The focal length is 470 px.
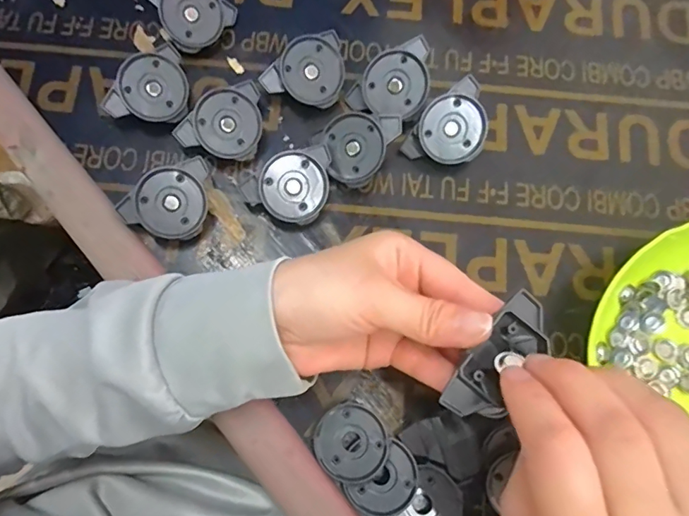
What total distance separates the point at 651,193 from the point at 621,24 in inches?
5.20

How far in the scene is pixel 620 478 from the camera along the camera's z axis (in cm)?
14.6

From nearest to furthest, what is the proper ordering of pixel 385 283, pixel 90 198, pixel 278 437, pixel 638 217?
1. pixel 385 283
2. pixel 278 437
3. pixel 90 198
4. pixel 638 217

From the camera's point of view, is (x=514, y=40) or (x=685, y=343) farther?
(x=514, y=40)

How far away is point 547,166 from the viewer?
332mm

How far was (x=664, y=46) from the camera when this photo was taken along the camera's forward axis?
363 mm

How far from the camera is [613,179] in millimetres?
333

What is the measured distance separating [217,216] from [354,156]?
0.10m

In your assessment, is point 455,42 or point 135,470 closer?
point 135,470

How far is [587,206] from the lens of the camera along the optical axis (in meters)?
0.33

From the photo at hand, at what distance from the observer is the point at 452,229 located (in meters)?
0.32

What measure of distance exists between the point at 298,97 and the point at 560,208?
0.624 feet

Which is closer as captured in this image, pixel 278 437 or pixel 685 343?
pixel 278 437

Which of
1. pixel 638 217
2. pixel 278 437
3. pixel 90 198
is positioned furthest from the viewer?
pixel 638 217

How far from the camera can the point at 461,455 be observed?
0.27 m

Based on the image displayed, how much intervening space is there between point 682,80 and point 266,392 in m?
0.36

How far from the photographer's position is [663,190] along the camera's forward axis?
1.096 feet

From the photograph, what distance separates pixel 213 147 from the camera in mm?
300

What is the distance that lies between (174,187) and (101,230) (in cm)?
5.6

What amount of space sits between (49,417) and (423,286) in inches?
8.06

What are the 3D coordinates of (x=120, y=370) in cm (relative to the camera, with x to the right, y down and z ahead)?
(-10.7, 5.4, 21.7)

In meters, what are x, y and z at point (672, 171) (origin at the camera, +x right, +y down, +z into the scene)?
(0.222, -0.058, 0.338)

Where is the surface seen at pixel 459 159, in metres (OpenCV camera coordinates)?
(0.075, -0.064, 0.317)
